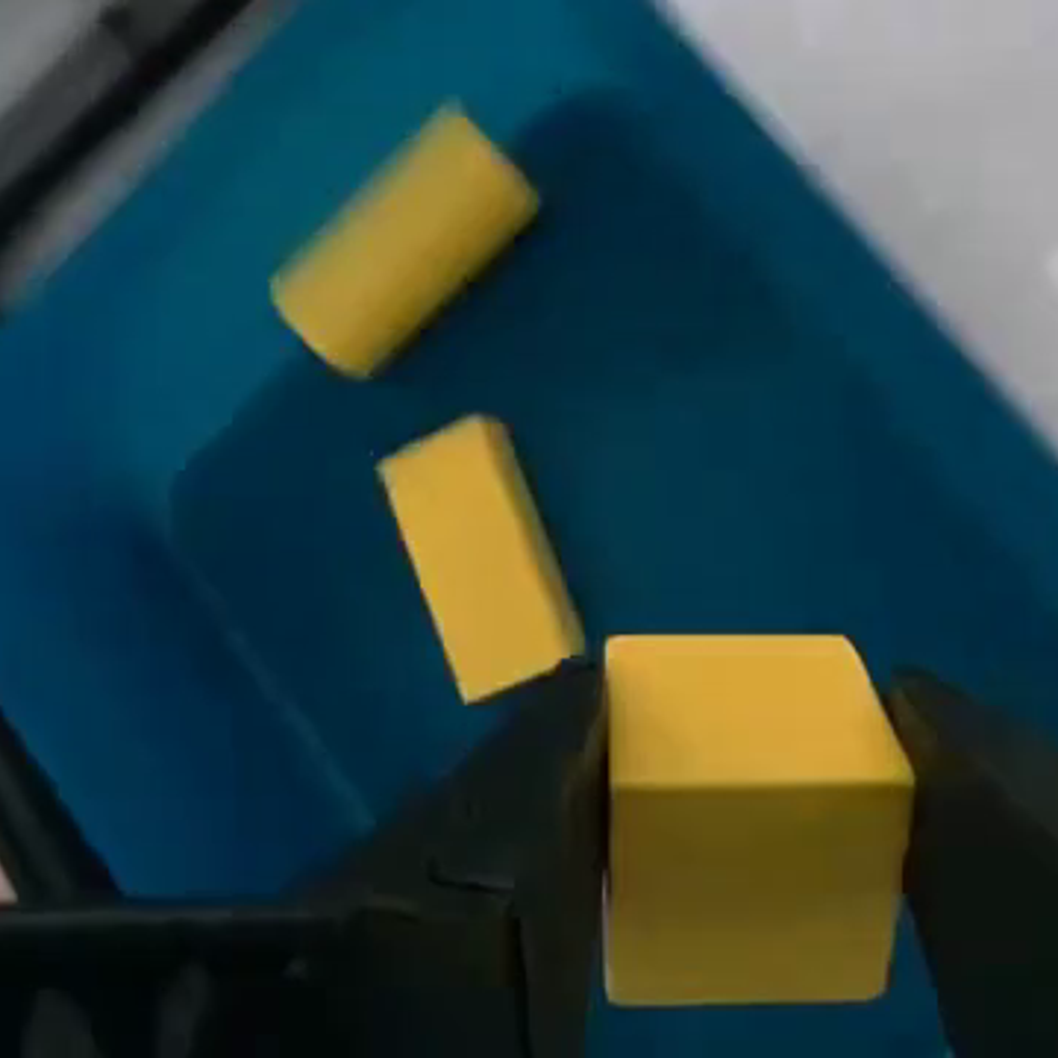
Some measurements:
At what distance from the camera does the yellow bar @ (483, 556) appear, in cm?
Its depth is about 23.8 cm.

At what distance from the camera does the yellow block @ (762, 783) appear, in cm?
Its depth is about 8.8 cm.

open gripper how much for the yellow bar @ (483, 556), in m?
Probably around 0.034 m.

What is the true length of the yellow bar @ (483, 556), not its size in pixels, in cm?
It measures roughly 6.6 cm.

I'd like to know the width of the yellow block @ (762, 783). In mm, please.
Best guess: 28 mm.

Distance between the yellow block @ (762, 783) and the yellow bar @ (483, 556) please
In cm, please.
About 16.0 cm apart.

